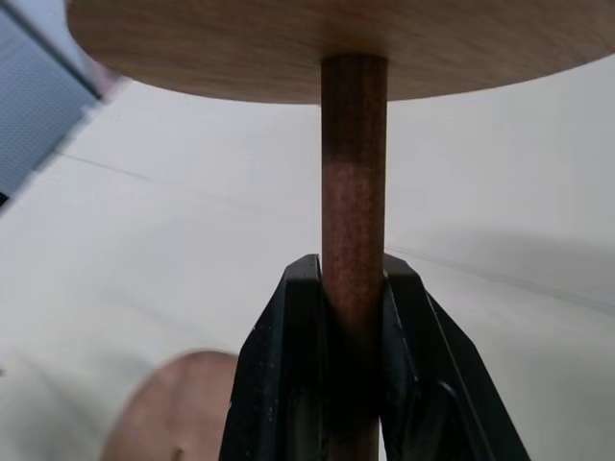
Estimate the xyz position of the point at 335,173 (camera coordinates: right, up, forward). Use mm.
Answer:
(6, 11, 72)

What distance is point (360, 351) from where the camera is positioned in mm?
71

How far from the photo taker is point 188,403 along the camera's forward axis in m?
0.262

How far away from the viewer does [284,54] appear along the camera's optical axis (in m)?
0.071

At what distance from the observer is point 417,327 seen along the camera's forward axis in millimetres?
63

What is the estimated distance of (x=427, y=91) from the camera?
0.326ft

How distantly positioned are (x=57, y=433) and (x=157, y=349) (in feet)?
0.341

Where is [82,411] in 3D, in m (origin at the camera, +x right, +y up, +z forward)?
(-0.179, -0.148, 0.305)

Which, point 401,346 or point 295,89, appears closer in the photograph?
point 401,346

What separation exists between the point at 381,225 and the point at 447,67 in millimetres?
37

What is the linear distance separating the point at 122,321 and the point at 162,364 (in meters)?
0.075

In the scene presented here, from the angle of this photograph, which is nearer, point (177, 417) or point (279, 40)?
point (279, 40)

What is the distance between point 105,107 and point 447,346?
776mm

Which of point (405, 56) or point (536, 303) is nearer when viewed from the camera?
point (405, 56)

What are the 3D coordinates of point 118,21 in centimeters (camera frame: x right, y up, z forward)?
(-2.8, 3.1, 5.6)

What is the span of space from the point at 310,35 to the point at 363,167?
0.025 metres

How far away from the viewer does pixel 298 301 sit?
7.0cm

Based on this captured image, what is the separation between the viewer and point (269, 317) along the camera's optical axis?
6.8cm

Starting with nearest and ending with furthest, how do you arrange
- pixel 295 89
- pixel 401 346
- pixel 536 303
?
1. pixel 401 346
2. pixel 295 89
3. pixel 536 303

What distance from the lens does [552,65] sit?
80mm

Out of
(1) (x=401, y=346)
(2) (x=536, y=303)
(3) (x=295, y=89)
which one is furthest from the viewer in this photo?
(2) (x=536, y=303)

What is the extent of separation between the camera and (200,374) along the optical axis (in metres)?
0.271

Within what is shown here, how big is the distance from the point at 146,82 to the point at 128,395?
281 mm
